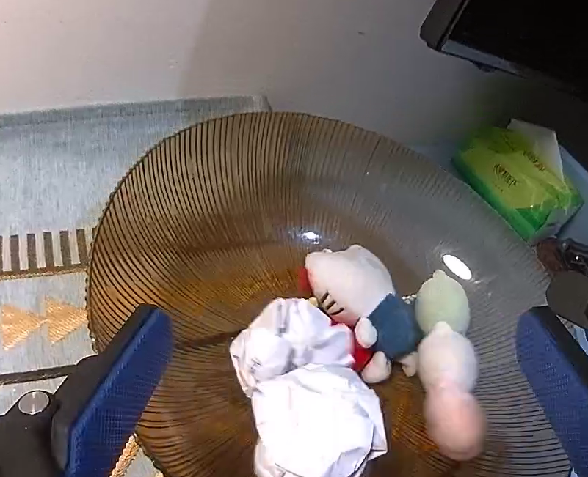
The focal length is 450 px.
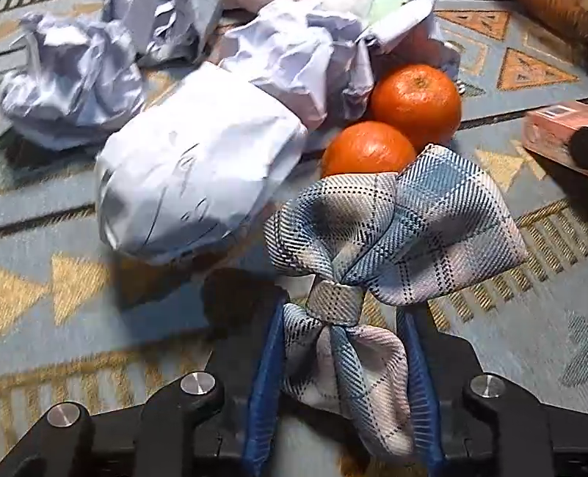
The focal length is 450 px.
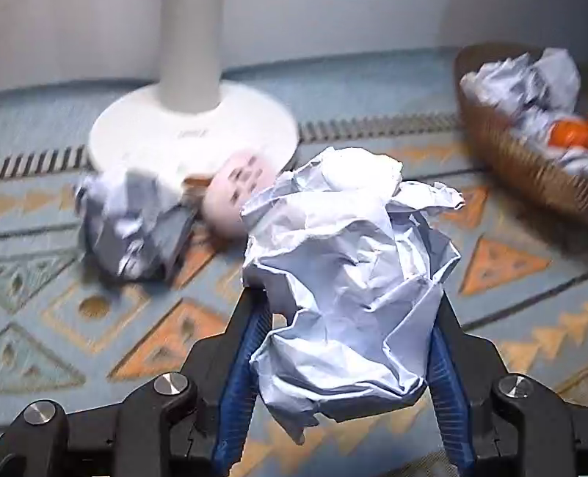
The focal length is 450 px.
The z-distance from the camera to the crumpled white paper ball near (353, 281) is 10 centimetres.
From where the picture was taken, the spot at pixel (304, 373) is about 9 centimetres away.
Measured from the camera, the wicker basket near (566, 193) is 25 centimetres away.
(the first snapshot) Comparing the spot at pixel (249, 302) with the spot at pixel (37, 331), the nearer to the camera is the spot at pixel (37, 331).
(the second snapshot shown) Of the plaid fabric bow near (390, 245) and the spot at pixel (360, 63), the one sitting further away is the spot at pixel (360, 63).
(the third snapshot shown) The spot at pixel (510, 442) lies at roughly 7 centimetres from the camera.
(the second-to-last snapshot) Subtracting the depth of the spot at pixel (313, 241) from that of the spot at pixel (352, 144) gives 3 centimetres.
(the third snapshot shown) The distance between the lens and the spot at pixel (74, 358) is 20 centimetres.
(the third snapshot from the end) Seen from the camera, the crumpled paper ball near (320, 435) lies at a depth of 17 centimetres.
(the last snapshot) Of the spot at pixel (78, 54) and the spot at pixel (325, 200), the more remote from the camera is the spot at pixel (78, 54).
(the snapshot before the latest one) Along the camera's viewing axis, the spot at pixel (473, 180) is 10 centimetres out.
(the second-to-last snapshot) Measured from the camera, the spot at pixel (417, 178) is 11 centimetres away.
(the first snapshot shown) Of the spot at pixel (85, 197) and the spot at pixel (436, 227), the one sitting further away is the spot at pixel (436, 227).
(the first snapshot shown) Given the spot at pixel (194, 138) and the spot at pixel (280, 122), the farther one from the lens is the spot at pixel (280, 122).
